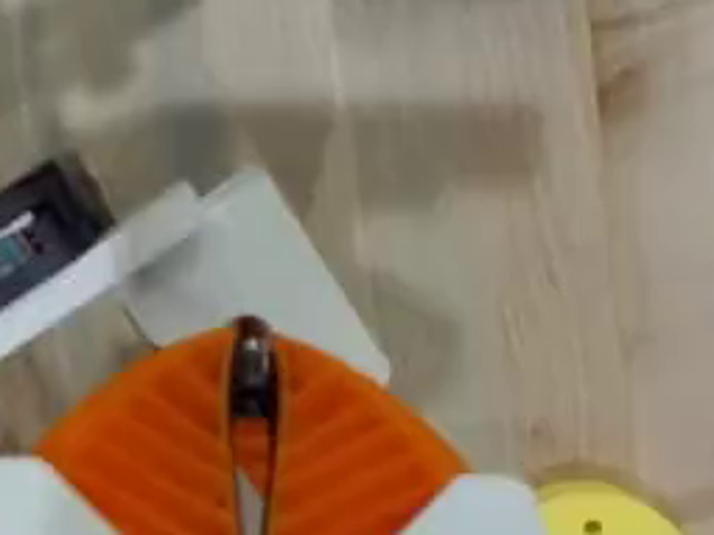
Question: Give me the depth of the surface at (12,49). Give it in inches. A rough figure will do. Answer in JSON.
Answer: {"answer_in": 14}

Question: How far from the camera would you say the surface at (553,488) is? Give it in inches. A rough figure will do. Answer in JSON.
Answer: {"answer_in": 16}

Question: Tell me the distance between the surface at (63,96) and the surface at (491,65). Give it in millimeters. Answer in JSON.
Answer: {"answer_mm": 158}

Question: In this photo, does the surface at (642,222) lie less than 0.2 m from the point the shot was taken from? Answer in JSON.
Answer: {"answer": false}

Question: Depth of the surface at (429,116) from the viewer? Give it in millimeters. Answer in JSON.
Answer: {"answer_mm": 389}

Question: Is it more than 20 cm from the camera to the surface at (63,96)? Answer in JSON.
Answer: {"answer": true}

